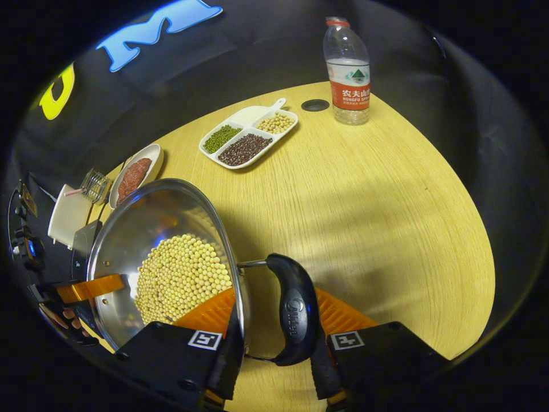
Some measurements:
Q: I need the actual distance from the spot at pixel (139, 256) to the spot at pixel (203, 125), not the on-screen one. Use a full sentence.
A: The straight-line distance between the spot at pixel (139, 256) and the spot at pixel (203, 125) is 14.7 inches.
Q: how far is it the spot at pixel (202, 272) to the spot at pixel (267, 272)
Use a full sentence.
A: Measured in 3D, the distance from the spot at pixel (202, 272) to the spot at pixel (267, 272) is 2.8 inches.
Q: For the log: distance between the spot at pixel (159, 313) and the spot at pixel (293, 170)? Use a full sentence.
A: The vector from the spot at pixel (159, 313) to the spot at pixel (293, 170) has a length of 10.8 inches.
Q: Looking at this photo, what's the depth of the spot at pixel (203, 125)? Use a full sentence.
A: The spot at pixel (203, 125) is at a depth of 15.8 inches.
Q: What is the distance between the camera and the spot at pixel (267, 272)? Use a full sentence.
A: The spot at pixel (267, 272) has a depth from the camera of 6.7 inches.
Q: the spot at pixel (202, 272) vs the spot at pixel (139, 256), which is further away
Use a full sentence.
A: Between the spot at pixel (139, 256) and the spot at pixel (202, 272), the one that lies farther from the camera is the spot at pixel (139, 256).
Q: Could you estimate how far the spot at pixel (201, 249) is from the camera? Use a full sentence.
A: From the viewpoint of this photo, the spot at pixel (201, 249) is 7.4 inches away.
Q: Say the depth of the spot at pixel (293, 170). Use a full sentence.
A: Seen from the camera, the spot at pixel (293, 170) lies at a depth of 9.0 inches.
